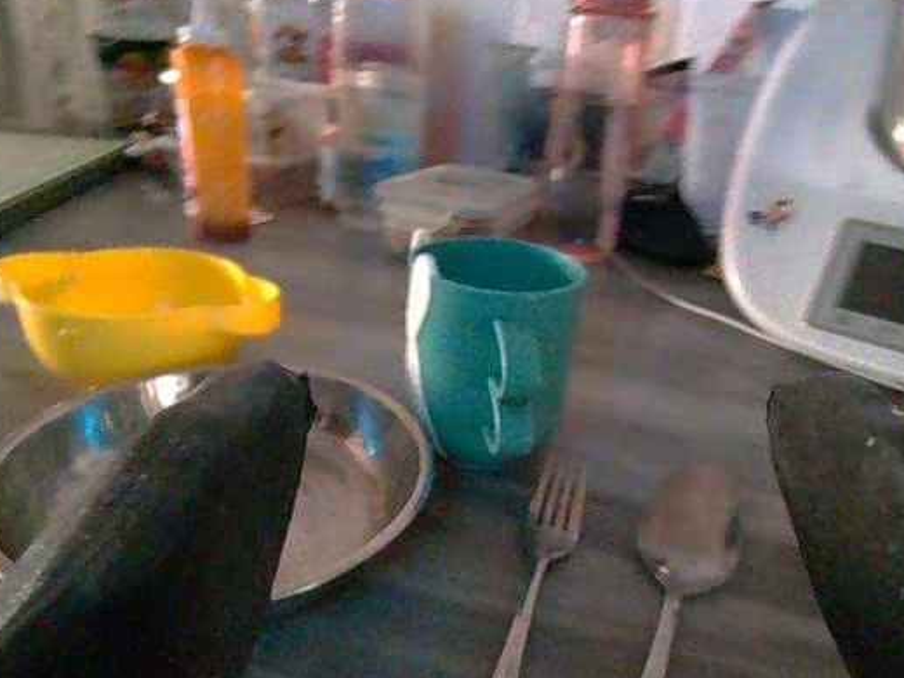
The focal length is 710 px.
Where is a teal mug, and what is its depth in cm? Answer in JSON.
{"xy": [492, 306], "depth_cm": 27.3}
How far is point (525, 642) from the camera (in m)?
0.236
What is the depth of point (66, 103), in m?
0.988
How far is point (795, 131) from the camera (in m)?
0.501
